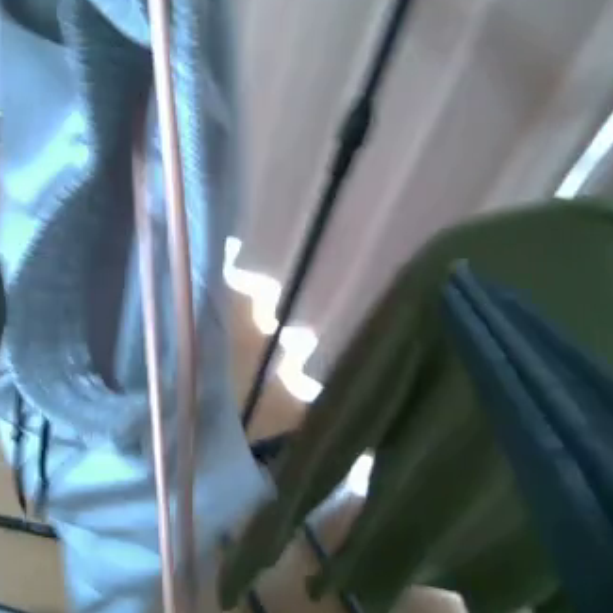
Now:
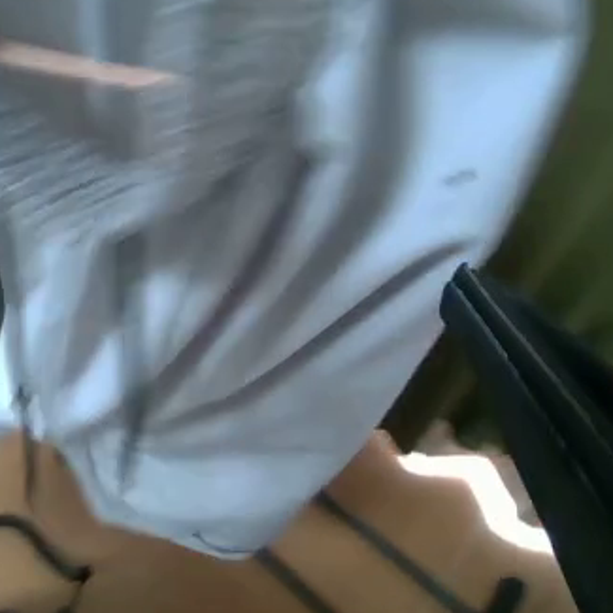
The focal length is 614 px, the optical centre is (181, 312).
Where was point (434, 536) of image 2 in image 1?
out of view
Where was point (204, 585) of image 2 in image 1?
out of view
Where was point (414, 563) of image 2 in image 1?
out of view
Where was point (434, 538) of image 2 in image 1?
out of view
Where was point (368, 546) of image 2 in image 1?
out of view
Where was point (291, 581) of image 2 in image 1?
out of view
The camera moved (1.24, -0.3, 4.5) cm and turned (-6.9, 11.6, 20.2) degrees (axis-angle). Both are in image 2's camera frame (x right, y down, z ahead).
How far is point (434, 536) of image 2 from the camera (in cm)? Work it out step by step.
Match in image 1: out of view, so can't triangulate
Depth ≈ 107.5 cm
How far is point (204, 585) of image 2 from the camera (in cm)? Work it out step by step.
Match in image 1: out of view, so can't triangulate
Depth ≈ 102.3 cm
